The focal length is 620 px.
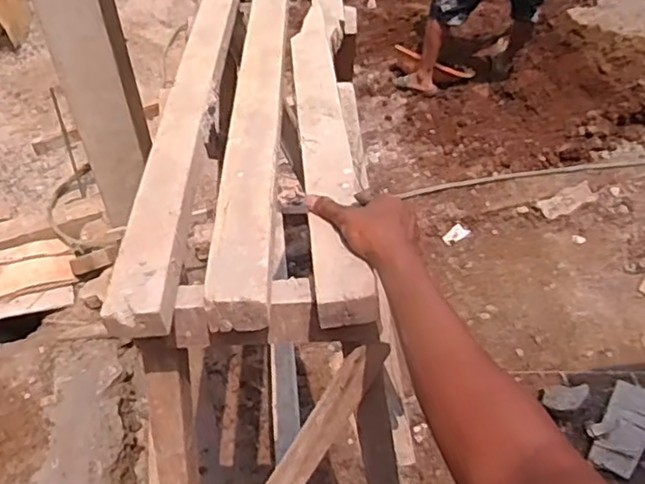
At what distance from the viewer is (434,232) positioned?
2.358 metres

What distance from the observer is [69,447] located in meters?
1.821

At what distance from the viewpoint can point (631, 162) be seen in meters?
2.650

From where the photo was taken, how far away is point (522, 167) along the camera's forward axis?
2616 mm

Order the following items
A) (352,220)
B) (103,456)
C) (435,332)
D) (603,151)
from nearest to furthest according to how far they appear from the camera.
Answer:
(435,332) < (352,220) < (103,456) < (603,151)

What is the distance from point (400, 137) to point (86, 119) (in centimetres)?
153.1

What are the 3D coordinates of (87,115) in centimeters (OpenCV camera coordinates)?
(-63.1, -34.0, 163.5)

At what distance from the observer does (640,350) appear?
186.4 centimetres

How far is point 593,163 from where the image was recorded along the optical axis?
2642 millimetres

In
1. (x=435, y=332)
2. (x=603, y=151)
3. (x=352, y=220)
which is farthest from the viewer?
(x=603, y=151)

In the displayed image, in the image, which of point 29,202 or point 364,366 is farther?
point 29,202

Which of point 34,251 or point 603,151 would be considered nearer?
point 34,251

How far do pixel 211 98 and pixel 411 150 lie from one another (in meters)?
1.828

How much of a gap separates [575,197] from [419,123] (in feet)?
2.538

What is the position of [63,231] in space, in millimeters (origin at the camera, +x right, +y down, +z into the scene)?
(-1051, -44, 2458)

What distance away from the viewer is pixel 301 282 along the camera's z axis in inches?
28.33

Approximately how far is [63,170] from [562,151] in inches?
85.92

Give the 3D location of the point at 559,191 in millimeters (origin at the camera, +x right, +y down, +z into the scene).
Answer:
(938, -198, 2503)

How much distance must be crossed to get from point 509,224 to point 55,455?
1.775 meters

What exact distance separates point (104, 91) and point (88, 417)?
997mm

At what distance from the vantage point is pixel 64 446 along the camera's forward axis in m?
1.823

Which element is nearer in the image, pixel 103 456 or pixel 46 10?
pixel 46 10

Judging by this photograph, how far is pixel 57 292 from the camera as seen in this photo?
2.293 meters
